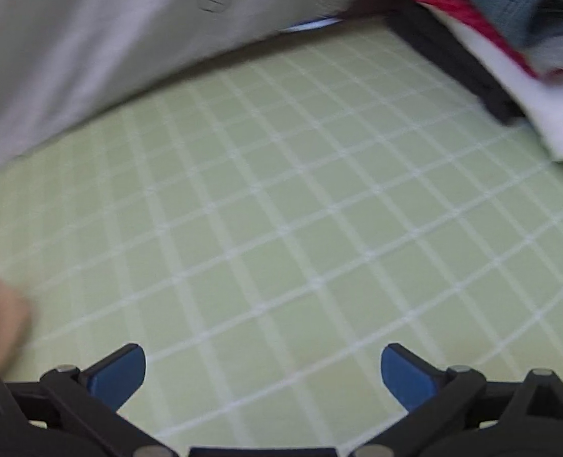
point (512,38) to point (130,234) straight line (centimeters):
32.1
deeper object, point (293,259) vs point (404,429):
point (293,259)
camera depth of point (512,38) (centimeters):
21.4
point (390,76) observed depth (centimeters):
35.9
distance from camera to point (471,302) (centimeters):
19.6
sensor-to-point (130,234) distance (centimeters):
26.3
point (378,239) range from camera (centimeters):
23.4
